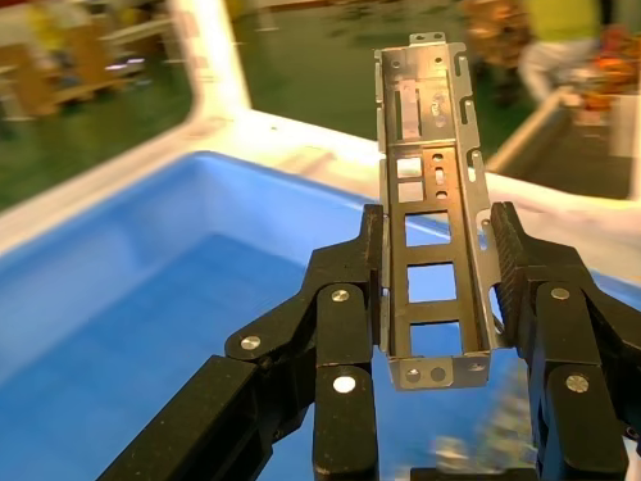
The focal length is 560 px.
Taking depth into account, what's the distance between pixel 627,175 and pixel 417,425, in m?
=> Looks like 0.982m.
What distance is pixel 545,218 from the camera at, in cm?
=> Around 44.8cm.
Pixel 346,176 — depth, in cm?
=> Somewhere near 53.0cm.
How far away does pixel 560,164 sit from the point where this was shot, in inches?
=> 43.5in, roughly.
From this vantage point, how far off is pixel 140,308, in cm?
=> It's about 40.7cm away.
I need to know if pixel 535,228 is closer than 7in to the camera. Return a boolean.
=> False
